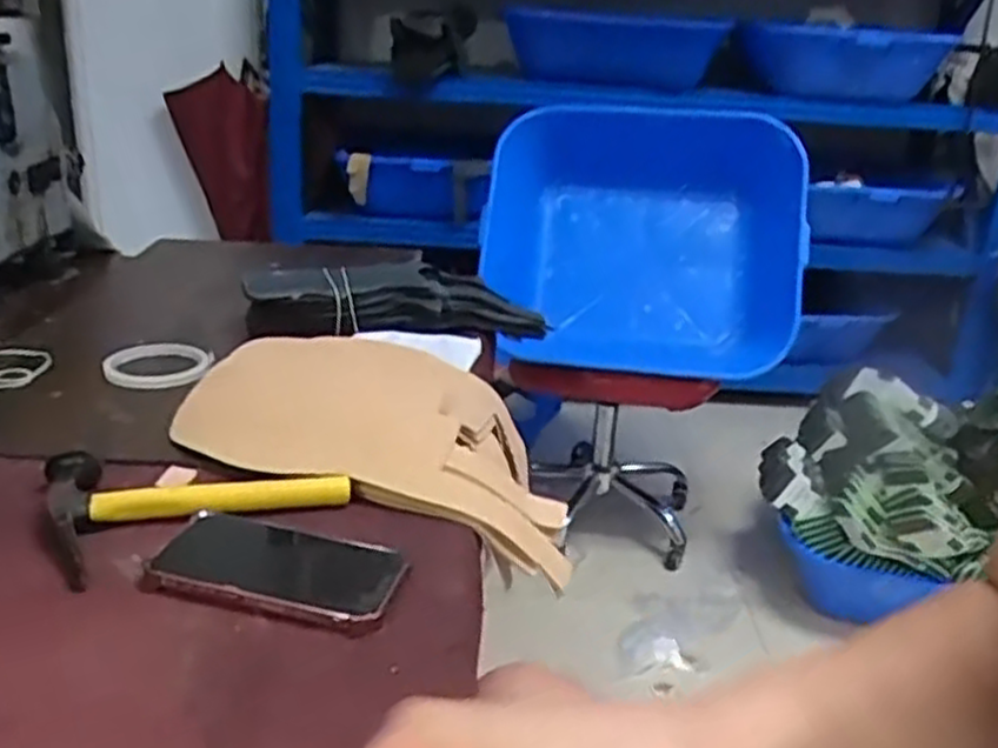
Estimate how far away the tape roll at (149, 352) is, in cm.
84.2
